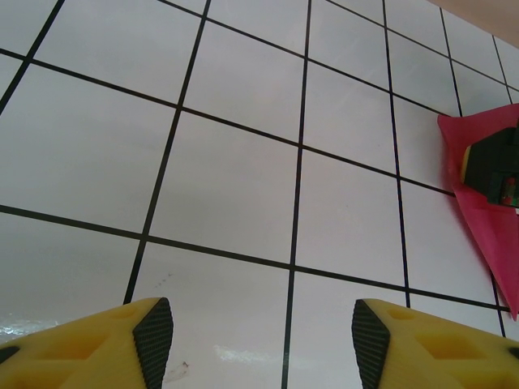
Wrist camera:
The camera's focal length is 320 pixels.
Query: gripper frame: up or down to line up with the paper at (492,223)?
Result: down
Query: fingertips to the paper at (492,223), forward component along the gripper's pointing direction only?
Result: 19.2 cm
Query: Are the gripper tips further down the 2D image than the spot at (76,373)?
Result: no
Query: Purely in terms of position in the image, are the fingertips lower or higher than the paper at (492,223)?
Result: lower
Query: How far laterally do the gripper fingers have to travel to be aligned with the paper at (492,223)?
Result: 22.0 cm to the right
